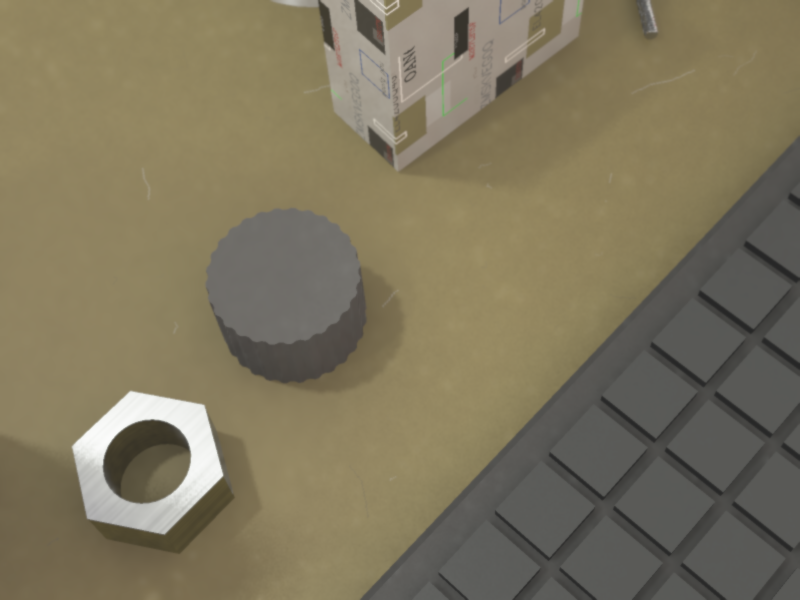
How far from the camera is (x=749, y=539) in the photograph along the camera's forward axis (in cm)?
26.2

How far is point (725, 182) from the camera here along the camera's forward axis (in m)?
0.325

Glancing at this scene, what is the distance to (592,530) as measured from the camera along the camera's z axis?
0.869 feet

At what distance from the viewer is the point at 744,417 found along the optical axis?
0.912 ft

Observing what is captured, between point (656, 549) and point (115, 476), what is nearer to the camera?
point (656, 549)

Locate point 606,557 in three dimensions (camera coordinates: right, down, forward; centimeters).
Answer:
(4.6, 5.7, 26.2)

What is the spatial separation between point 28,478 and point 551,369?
0.133 meters

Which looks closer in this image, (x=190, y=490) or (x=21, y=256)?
(x=190, y=490)

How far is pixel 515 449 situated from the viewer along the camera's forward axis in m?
0.277

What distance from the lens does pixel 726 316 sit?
291mm

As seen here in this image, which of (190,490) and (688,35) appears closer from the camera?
(190,490)

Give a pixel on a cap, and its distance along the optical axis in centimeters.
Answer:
[287, 294], 28.8 centimeters

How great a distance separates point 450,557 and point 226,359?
81 mm

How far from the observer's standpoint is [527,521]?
0.874 feet

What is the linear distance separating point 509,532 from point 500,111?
128 millimetres

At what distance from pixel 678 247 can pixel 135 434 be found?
5.86 inches

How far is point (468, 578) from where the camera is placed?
0.856 ft

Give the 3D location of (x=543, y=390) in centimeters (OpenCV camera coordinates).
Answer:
(3.6, 2.3, 29.9)
